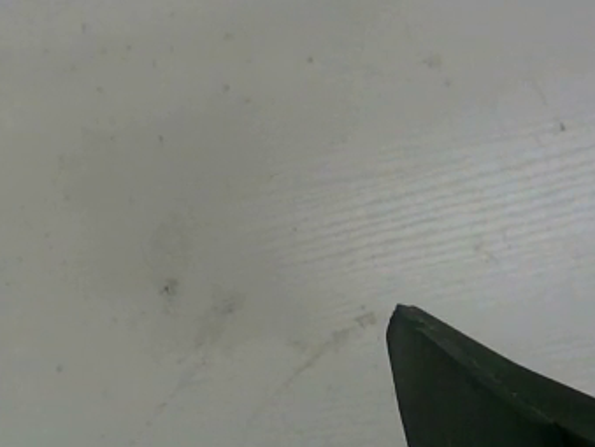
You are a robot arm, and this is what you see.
the surface at 295,107 depth (from camera) (cm) = 35.5
the surface at 301,384–the surface at 543,56 distance (cm) = 19.2
the surface at 543,56 distance from lens (cm) = 34.3
